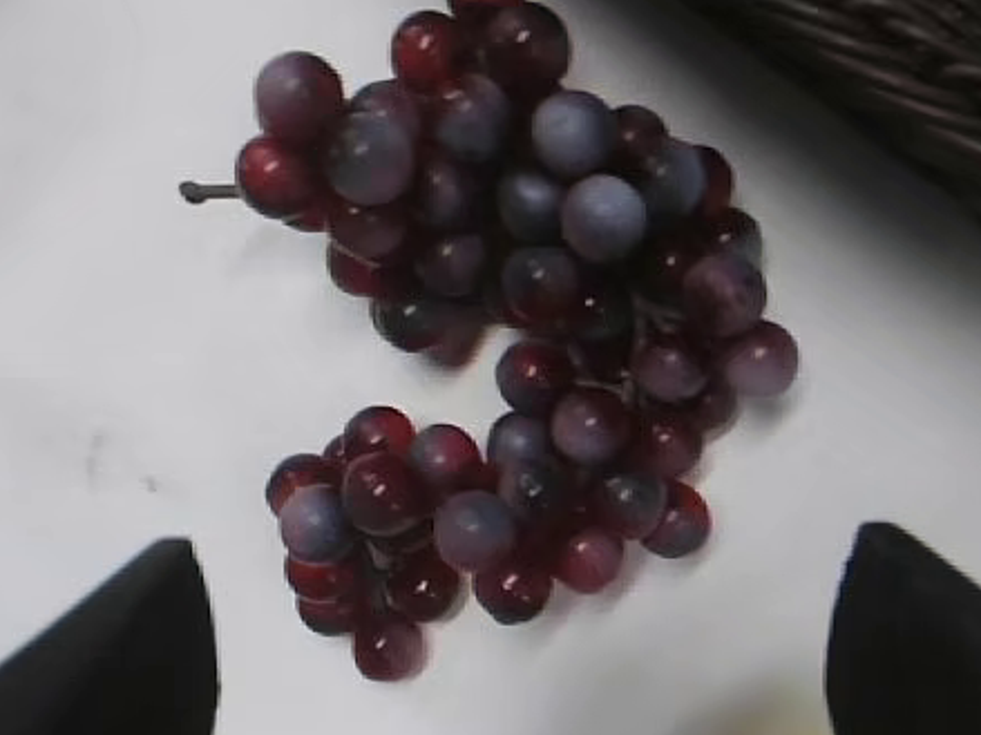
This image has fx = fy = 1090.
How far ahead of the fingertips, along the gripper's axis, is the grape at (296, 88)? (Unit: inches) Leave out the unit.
5.2
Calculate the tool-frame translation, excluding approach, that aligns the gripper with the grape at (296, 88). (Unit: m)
0.044 left, 0.037 up
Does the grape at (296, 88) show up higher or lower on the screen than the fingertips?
higher
